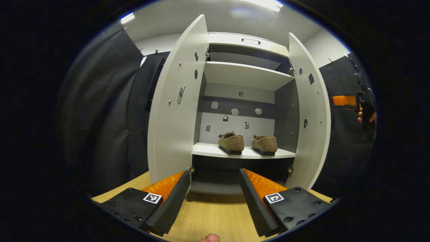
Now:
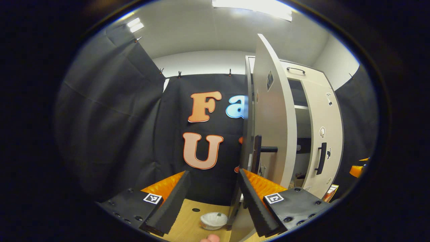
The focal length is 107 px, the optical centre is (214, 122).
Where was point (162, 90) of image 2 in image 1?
[139, 66]
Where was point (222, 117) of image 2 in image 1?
hidden
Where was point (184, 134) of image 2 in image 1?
hidden
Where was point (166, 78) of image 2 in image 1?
[144, 56]
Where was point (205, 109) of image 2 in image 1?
hidden
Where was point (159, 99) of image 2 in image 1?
[136, 73]
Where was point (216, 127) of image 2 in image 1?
hidden
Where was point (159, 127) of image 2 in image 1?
[133, 97]
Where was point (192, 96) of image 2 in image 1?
hidden
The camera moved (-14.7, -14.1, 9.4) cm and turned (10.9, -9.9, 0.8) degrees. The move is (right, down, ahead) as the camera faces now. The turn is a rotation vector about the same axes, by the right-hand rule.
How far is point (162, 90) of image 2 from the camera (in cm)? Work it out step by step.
In image 1: (139, 66)
Lens distortion: too large to triangulate
Estimated depth ≈ 94.2 cm
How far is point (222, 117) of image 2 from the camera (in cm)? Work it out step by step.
In image 1: hidden, so can't triangulate
Estimated depth ≈ 85.5 cm
